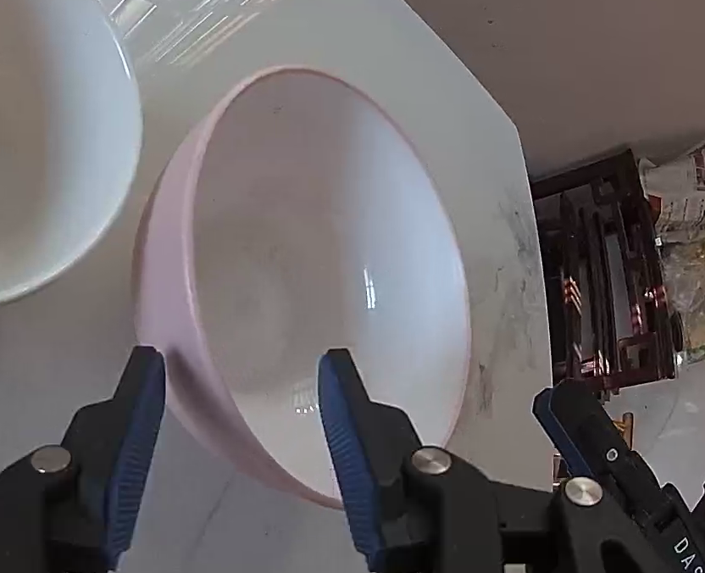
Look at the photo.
### Depth of the point at (37, 498) from the viewer?
5.9 centimeters

### how far apart the point at (37, 498) and the point at (583, 239)
239.4 centimeters

### Please verify whether the lens is less than 20 centimeters from the point at (58, 363). Write 1 for yes and 0 for no.
1

### The point at (583, 239) and the point at (612, 436): which of them is farther from the lens?
the point at (583, 239)

### The point at (300, 546) or the point at (21, 502), farther from camera?
the point at (300, 546)

### camera to the point at (624, 313) distance pls
201.4 centimeters

### need distance the point at (58, 363) to the point at (624, 313)
225.4 centimeters

